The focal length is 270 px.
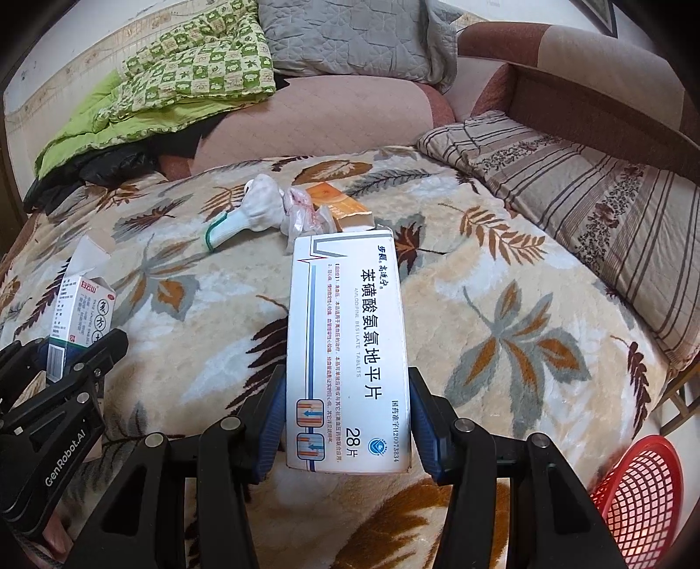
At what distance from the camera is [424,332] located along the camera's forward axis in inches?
7.75

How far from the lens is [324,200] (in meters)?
0.302

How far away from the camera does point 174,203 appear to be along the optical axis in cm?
35.6

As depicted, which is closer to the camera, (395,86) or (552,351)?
(552,351)

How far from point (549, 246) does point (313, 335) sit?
37.2cm

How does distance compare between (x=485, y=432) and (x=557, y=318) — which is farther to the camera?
(x=557, y=318)

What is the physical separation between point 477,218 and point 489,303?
0.537 ft

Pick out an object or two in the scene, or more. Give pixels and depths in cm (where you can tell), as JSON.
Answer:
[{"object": "leaf-patterned blanket", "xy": [503, 315], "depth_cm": 20.9}, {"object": "red mesh basket", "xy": [639, 504]}, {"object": "long white tablet box", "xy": [348, 350], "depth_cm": 10.4}]

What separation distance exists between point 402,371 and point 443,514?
0.099 metres

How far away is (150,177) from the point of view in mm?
448

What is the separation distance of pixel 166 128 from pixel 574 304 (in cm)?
77.5

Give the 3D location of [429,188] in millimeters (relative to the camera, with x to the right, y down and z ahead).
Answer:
(131, -178, 380)

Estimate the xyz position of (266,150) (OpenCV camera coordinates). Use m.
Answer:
(-0.176, -0.338, 0.511)

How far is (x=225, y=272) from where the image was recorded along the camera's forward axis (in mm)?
245

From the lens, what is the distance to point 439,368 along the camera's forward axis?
0.175 m

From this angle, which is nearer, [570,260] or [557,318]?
[557,318]

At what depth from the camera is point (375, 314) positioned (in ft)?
0.356

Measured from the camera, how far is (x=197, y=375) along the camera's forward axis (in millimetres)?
163
